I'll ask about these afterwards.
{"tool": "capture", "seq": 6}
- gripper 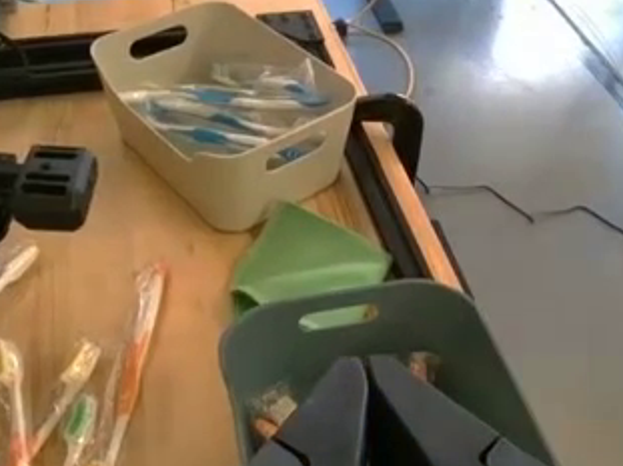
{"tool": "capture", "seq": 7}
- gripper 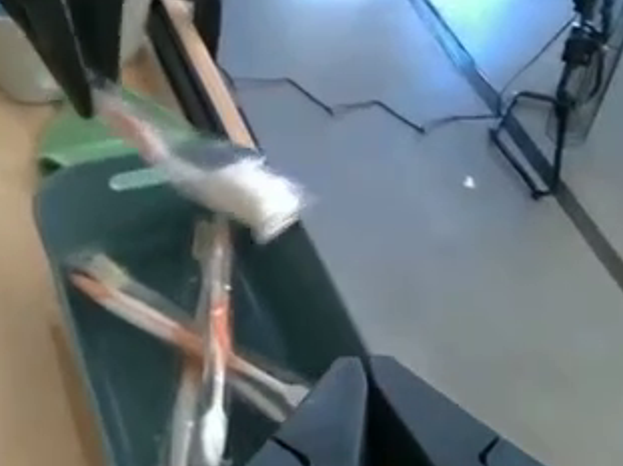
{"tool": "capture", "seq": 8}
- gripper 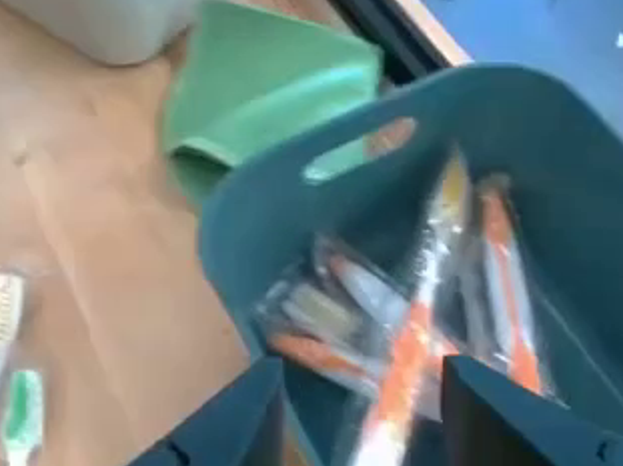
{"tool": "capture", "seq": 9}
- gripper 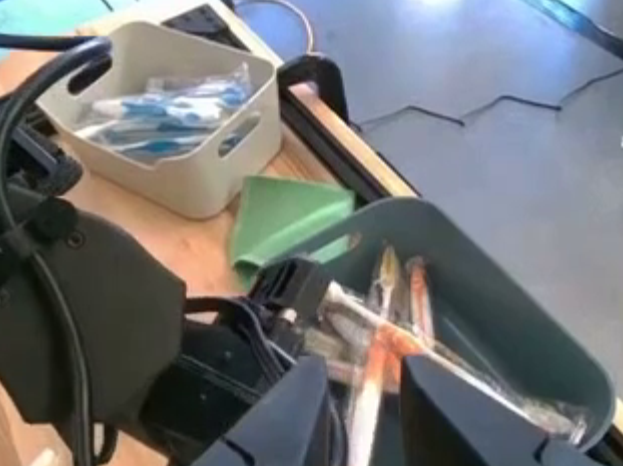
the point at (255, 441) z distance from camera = 2.8 in
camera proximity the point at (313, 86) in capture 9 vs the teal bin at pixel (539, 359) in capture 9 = The teal bin at pixel (539, 359) in capture 9
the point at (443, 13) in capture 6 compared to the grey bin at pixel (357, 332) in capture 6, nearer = The grey bin at pixel (357, 332) in capture 6
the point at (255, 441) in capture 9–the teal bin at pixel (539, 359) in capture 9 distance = 13.5 in
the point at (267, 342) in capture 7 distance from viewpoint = 16.2 in
